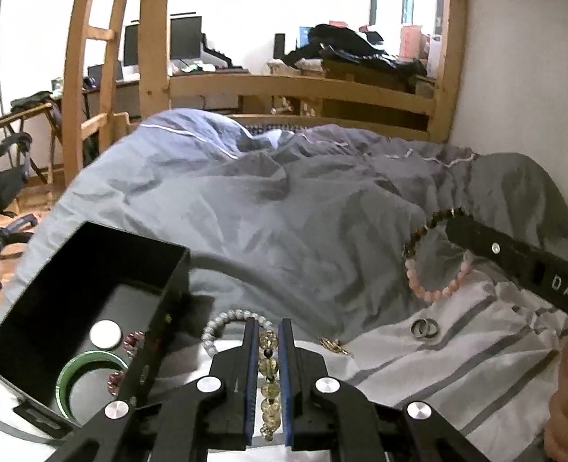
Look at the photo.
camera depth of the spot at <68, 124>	52.9 cm.
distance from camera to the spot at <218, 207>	35.3 cm.
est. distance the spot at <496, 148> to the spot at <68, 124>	132.3 cm.
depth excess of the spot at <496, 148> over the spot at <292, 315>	56.7 cm.
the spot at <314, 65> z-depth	100.9 cm.
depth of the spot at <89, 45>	149.0 cm.
